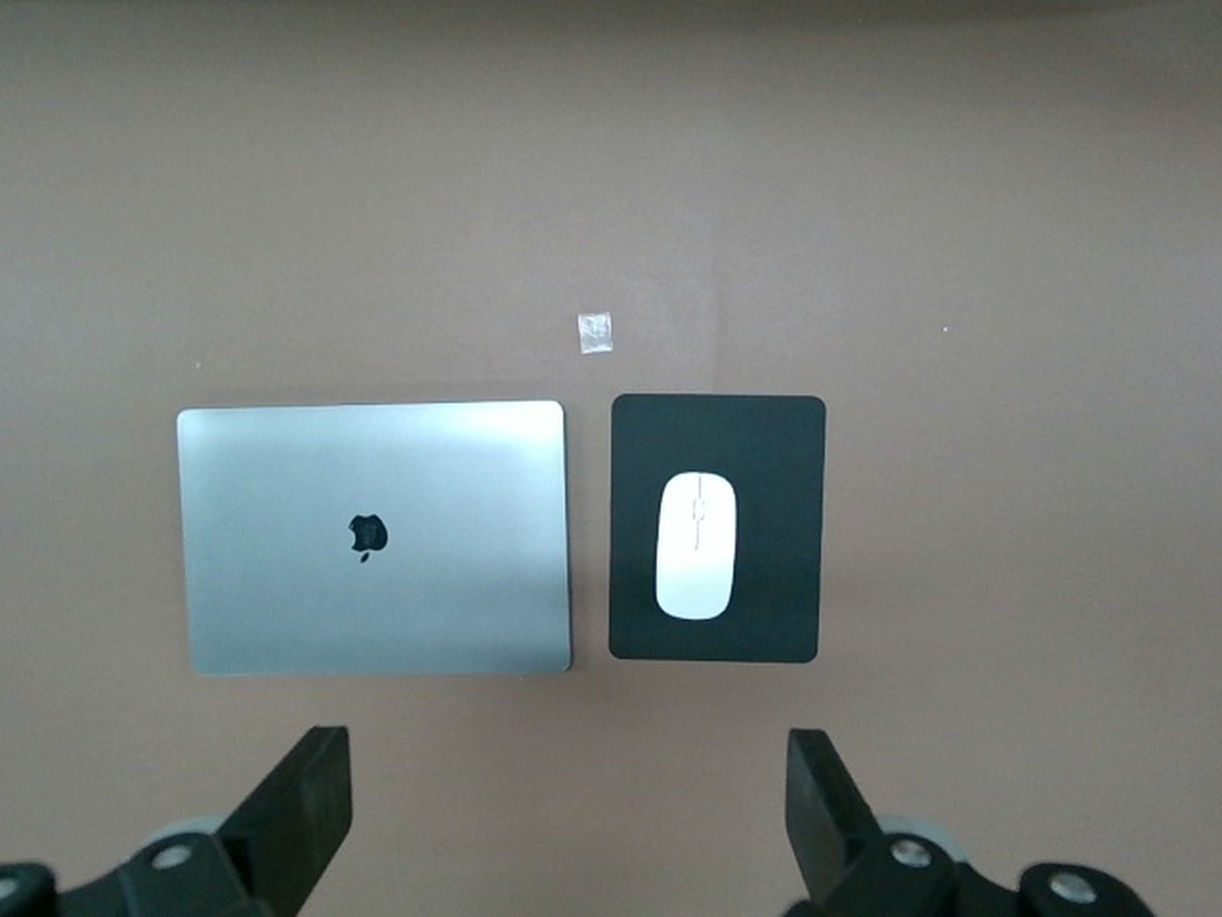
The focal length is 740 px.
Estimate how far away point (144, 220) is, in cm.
57.4
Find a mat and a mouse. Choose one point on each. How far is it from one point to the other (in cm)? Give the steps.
Mat: at (716, 432), depth ≈ 56.9 cm
Mouse: at (695, 547), depth ≈ 57.6 cm
Offset across the image ≈ 9.0 cm
Depth offset = 57.6 - 56.9 = 0.7 cm
Total distance = sqrt(offset across the image^2 + depth offset^2) = sqrt(9.0^2 + 0.7^2) = 9.0 cm
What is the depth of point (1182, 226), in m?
0.544
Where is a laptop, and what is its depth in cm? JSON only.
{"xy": [373, 533], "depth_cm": 57.8}
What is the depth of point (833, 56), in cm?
54.4
